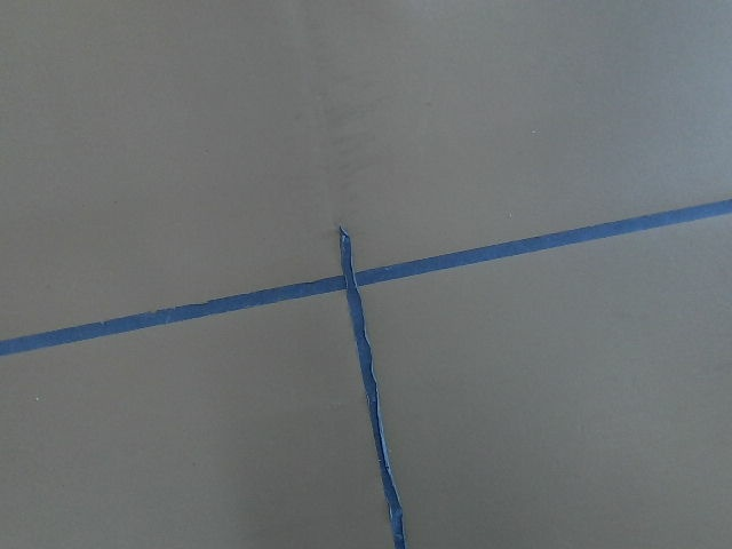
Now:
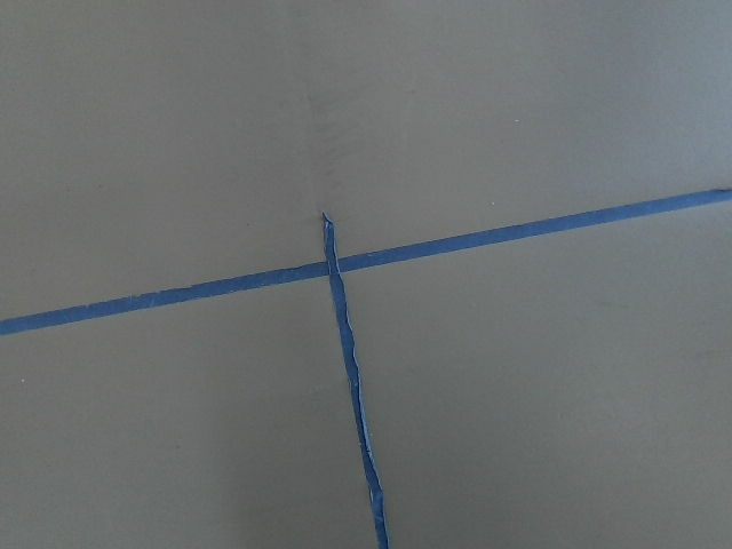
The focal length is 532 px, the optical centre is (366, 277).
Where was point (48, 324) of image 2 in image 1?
[64, 341]
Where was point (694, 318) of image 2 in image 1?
[715, 329]
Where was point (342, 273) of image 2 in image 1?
[359, 287]
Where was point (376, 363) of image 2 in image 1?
[395, 377]
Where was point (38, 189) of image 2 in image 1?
[53, 205]
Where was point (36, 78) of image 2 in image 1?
[51, 94]
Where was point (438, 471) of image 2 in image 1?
[458, 487]
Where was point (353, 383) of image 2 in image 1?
[372, 399]
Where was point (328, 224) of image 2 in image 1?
[345, 238]
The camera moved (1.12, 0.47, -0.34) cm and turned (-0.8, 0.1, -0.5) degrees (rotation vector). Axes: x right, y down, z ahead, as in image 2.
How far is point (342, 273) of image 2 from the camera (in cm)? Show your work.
Match in image 1: (359, 287)
Lens distortion: small
Corrected for the turn = (359, 287) rotated by (0.8, -0.1, 0.5) degrees = (358, 280)
Parallax in x = 358 - 342 = 16 px
Pixels from centre = 358 - 366 = -8 px
Depth = (focal length * move right - pixels from centre * move ahead) / parallax = (532 * 1.12 - (-8) * (-0.34)) / 16 = (595.84 - 2.72) / 16 = 593.12 / 16 = 37.1 cm
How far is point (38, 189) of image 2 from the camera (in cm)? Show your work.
Match in image 1: (53, 205)
Lens distortion: small
Corrected for the turn = (53, 205) rotated by (0.8, -0.1, 0.5) degrees = (52, 195)
Parallax in x = 52 - 38 = 14 px
Pixels from centre = 52 - 366 = -314 px
Depth = (focal length * move right - pixels from centre * move ahead) / parallax = (532 * 1.12 - (-314) * (-0.34)) / 14 = (595.84 - 106.76) / 14 = 489.08 / 14 = 34.9 cm
